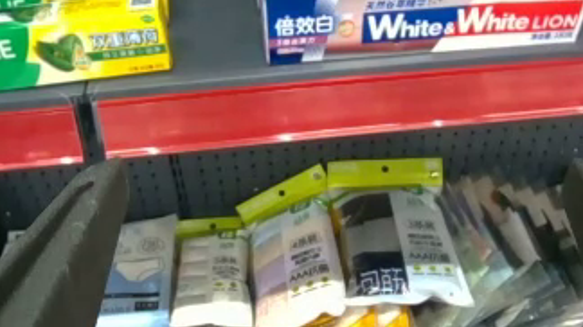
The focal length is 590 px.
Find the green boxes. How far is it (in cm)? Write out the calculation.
Location: (31, 49)
Edge pixels: (15, 9), (24, 86)
Apparent size = √((24 - 15)² + (86 - 9)²) = 78 px
Real size ≈ 5.0 cm
Depth = focal length · real size / apparent size = 590 · 5.0 / 78 = 37.8 cm
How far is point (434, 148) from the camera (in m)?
0.821
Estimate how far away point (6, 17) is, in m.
0.387
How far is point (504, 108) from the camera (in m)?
0.418
